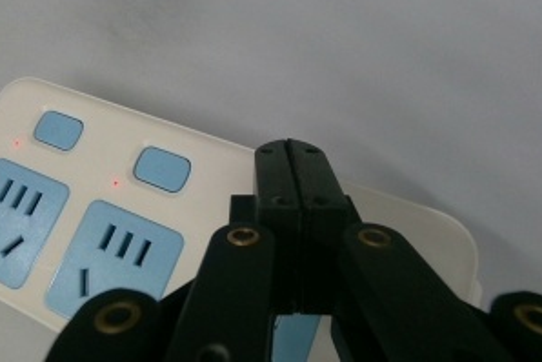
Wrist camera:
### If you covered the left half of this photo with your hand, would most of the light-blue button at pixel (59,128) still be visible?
no

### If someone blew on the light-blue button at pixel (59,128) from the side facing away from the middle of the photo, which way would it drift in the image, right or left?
right

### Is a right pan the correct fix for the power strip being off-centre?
no

